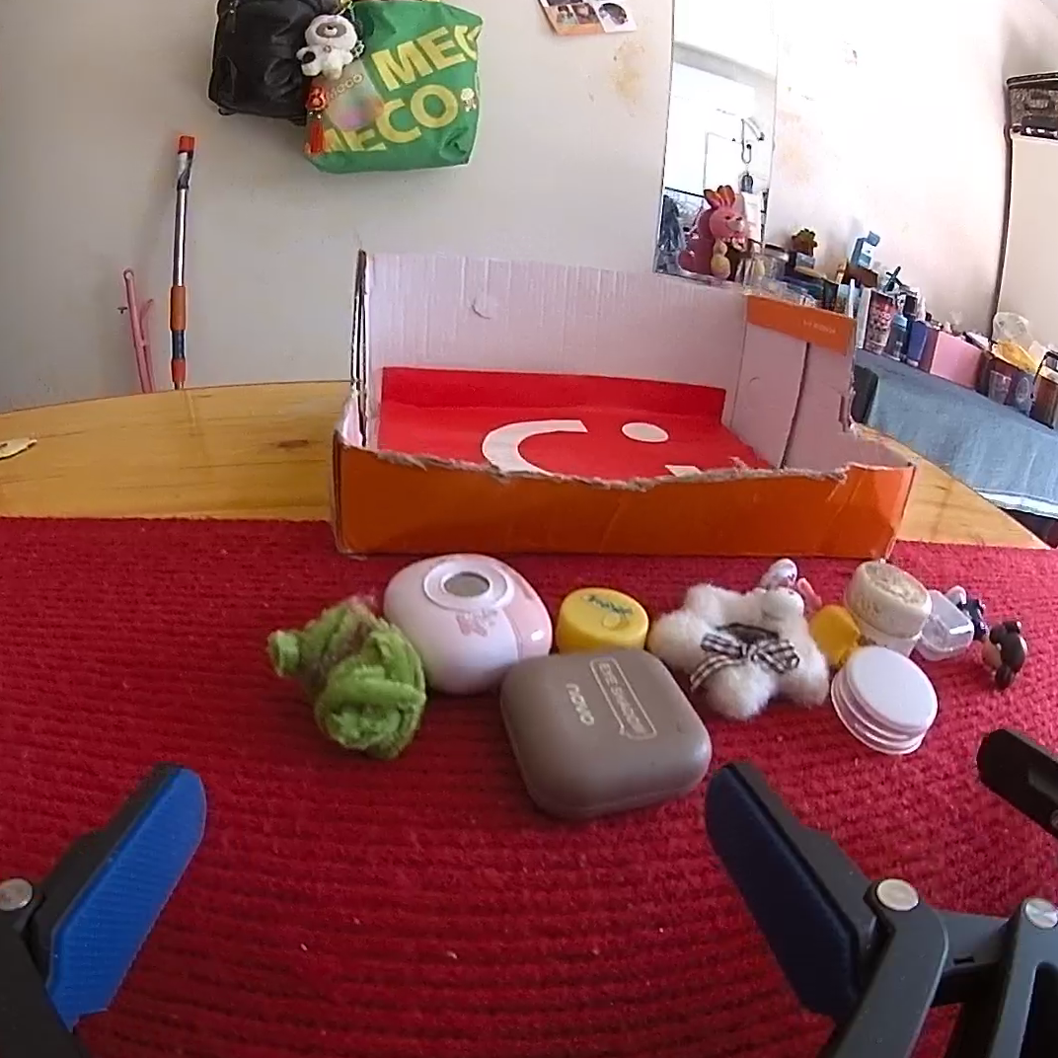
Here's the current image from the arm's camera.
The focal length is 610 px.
> Width of the green toy at <361, 672> please.
(a) 1.0 in (b) 1.6 in
(b) 1.6 in
> please estimate depth for the orange box at <838, 490>
(a) 2.4 in (b) 16.4 in (c) 4.6 in (d) 8.7 in
(d) 8.7 in
> Which is farther away in this picture, the green toy at <361, 672> or the green bag at <405, 106>?
(a) the green toy (b) the green bag
(b) the green bag
